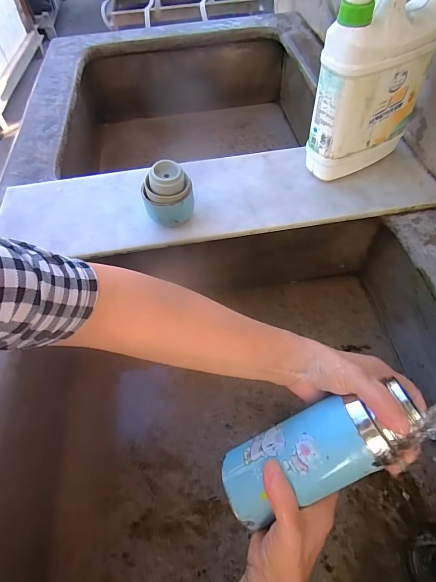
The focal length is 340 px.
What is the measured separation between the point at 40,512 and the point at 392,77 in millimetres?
707

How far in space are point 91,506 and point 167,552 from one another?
0.389ft

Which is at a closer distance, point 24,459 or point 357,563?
point 357,563

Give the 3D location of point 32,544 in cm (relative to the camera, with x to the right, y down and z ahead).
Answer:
(-24.1, 32.1, 49.8)

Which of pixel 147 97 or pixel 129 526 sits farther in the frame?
pixel 147 97

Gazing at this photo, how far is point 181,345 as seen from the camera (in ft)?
1.04

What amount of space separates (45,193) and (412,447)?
53.1 centimetres

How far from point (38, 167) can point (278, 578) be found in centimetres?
59.6

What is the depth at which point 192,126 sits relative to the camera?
0.93m

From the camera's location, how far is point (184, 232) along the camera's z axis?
0.44 m

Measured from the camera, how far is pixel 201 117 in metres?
0.94

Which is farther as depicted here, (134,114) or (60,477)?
(134,114)

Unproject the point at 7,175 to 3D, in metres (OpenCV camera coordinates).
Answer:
(-0.339, -0.189, 0.531)

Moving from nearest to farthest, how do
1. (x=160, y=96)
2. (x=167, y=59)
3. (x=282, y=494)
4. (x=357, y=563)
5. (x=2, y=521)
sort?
(x=282, y=494) < (x=357, y=563) < (x=2, y=521) < (x=167, y=59) < (x=160, y=96)

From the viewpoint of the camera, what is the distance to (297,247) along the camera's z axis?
1.814 feet

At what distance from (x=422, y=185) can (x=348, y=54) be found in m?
0.22

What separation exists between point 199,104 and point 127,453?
862 mm

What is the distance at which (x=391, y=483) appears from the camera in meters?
0.49

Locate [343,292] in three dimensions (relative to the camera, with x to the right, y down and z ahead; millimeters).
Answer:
(228, -3, 635)

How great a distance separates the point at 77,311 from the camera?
26.1cm

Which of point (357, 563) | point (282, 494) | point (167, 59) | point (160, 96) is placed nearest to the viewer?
point (282, 494)

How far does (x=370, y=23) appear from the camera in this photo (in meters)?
0.31

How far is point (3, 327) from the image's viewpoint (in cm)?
22.0
